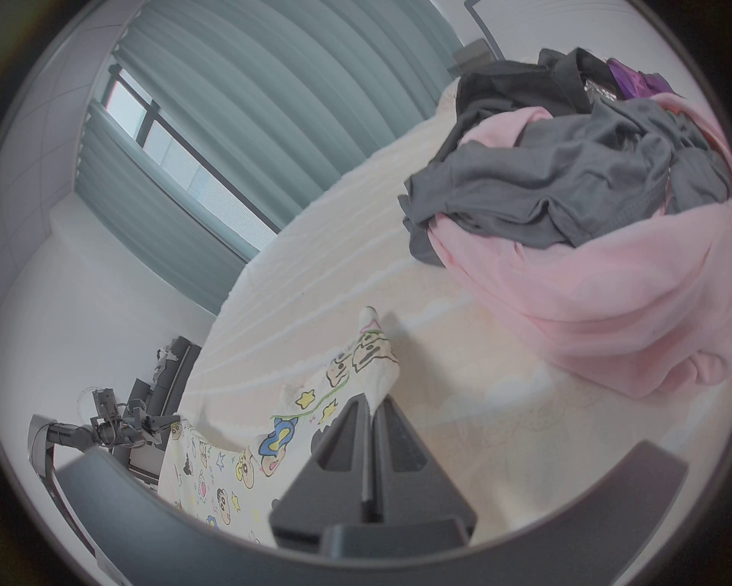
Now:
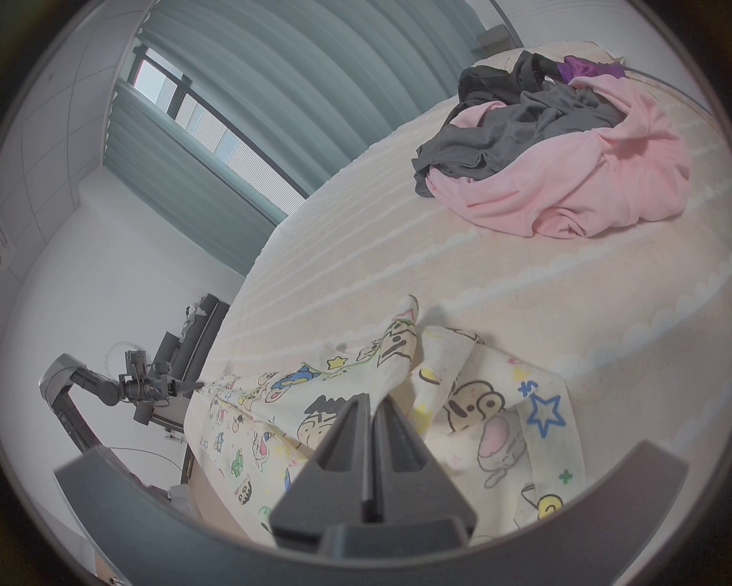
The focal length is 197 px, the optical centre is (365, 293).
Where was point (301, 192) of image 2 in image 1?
[272, 227]
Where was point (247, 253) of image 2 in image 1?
[220, 292]
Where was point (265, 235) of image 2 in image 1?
[237, 271]
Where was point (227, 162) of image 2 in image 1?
[195, 195]
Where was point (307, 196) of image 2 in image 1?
[278, 230]
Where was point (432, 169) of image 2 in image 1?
[443, 221]
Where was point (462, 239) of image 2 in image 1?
[520, 389]
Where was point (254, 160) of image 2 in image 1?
[223, 192]
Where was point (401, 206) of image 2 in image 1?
[388, 277]
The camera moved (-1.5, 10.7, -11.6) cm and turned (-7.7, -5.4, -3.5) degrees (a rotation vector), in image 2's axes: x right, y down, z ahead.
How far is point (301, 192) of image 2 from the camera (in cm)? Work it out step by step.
Same point in image 1: (272, 227)
Lens distortion: too large to triangulate
Depth ≈ 159.0 cm
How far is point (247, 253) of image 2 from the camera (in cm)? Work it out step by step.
Same point in image 1: (220, 292)
Lens distortion: too large to triangulate
Depth ≈ 222.8 cm
